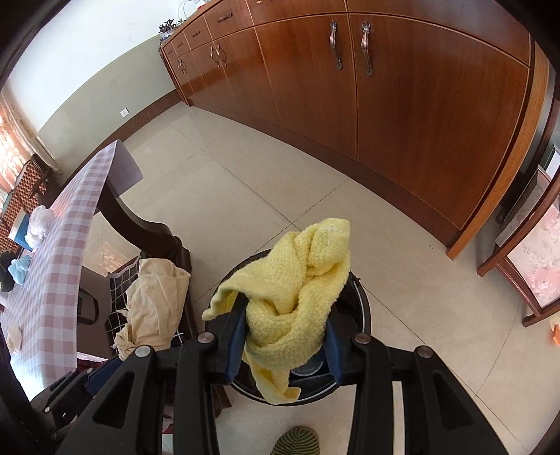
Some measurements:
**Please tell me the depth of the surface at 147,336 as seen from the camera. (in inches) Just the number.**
4.7

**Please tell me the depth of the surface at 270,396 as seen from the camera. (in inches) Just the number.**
4.5

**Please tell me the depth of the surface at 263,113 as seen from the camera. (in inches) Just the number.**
33.8

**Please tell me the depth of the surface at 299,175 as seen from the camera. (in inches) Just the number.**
30.9

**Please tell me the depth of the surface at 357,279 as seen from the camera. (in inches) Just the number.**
11.5

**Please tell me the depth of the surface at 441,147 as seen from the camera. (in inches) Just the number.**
13.3

